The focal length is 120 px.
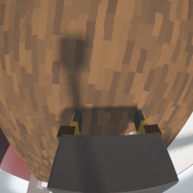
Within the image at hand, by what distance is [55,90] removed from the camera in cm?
15.3

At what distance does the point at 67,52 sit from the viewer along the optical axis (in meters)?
0.127

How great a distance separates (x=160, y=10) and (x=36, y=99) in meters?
0.209

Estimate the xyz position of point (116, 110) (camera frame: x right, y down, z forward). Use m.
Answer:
(0.030, 0.022, 0.172)

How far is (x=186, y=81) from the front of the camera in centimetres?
14.7

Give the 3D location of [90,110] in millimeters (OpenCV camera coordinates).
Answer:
(-9, 21, 171)

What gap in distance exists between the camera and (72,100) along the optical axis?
162 mm

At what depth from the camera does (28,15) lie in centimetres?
9.9

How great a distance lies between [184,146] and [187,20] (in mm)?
336

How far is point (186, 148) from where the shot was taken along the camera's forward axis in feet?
0.867

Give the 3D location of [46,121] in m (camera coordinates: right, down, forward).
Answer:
(-0.087, 0.043, 0.183)

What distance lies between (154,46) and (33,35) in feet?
0.485

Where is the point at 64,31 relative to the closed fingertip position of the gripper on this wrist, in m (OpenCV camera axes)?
(-0.053, -0.102, -0.049)

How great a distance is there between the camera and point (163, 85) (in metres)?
0.151

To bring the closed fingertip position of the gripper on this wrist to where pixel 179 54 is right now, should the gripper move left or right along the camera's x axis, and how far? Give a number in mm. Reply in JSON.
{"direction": "right", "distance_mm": 97}

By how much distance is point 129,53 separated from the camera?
0.420 feet

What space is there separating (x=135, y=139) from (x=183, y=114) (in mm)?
163

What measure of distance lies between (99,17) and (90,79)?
0.077 metres

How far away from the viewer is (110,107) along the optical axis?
0.555 feet
